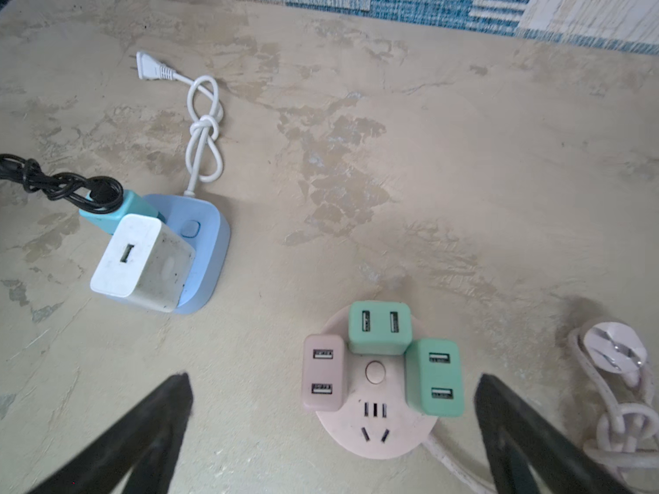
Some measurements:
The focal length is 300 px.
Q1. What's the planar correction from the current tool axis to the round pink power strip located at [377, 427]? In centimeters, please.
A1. Right 3.0 cm, down 12.1 cm

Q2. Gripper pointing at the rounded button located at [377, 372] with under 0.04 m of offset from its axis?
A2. No

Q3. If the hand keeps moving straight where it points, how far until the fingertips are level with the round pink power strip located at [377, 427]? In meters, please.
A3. About 0.065 m

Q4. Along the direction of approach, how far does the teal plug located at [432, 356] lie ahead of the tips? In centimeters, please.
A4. About 6.7 cm

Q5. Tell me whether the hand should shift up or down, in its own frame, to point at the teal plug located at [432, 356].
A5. Down

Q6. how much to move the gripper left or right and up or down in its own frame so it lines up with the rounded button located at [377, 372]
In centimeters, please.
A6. Right 3.2 cm, down 9.9 cm

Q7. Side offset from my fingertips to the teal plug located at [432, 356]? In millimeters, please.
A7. Right 60 mm

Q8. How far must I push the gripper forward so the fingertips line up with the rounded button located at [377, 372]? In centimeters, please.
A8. About 9.0 cm

